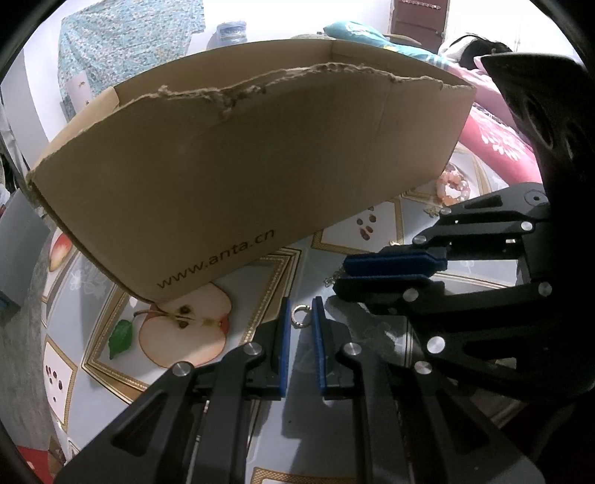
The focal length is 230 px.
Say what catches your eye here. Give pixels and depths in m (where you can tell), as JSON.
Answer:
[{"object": "cardboard box", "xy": [242, 167], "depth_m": 0.086}, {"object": "tablecloth", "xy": [93, 305]}]

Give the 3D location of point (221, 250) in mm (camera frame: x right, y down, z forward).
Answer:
(-41, 0, 120)

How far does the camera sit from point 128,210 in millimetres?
69

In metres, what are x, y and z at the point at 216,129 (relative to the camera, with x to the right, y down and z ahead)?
(-0.028, -0.041, 0.066)

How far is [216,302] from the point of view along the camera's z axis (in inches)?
5.14

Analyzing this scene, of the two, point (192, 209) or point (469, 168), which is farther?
point (469, 168)

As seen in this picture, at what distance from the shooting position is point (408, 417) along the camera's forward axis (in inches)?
2.06

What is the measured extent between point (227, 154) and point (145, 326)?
0.119 m

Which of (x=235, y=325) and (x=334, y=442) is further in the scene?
(x=235, y=325)

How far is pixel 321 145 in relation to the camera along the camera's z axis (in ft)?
0.320

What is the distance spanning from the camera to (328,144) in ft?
0.326

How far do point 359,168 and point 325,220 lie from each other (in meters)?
0.043

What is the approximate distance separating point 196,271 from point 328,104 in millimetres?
110

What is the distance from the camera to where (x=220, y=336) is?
4.69 inches

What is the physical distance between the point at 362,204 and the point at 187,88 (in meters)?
0.234

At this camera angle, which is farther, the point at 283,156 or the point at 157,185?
the point at 283,156

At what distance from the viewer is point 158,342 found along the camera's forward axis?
0.113 m

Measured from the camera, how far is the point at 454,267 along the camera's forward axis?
145 mm
